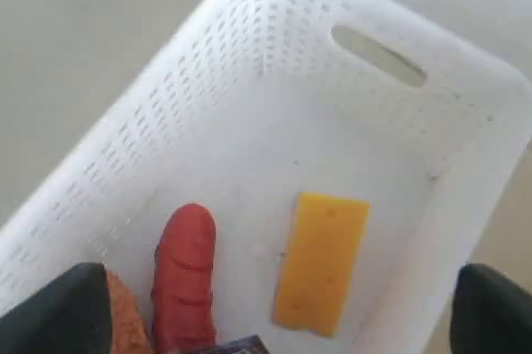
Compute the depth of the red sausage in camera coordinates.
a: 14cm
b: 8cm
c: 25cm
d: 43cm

c

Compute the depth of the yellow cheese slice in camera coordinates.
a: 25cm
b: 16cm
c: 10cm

a

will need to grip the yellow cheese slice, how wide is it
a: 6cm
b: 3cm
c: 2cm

b

